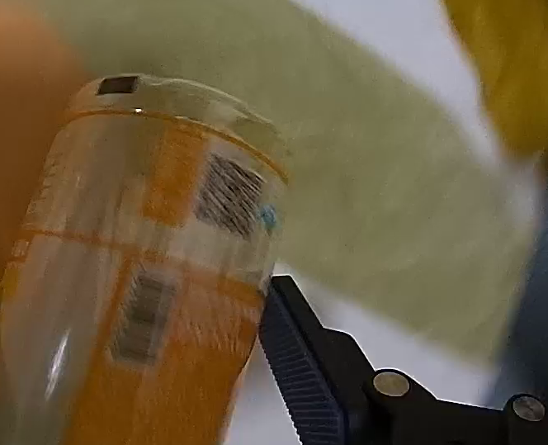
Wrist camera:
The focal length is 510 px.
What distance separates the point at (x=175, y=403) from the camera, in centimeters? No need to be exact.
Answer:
Estimated at 10 cm.
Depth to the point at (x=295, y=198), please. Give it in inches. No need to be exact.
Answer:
The depth is 6 in.
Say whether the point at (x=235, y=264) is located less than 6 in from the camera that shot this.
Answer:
Yes
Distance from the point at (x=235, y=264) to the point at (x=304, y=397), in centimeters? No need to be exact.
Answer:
About 3 cm, straight-line.
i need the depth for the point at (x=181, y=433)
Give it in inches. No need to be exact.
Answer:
The depth is 4 in.
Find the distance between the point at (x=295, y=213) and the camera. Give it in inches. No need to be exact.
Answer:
I'd say 6 in.
